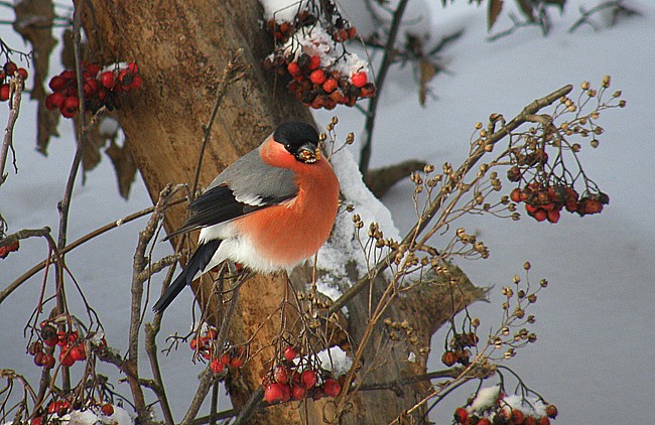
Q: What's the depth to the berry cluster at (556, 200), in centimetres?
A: The depth is 76.6 cm.
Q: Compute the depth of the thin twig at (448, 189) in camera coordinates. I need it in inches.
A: Roughly 26.9 in from the viewpoint.
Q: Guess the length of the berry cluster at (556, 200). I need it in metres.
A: around 0.064 m
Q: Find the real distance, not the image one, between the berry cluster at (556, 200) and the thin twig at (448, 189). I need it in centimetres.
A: Approximately 11.5 cm.
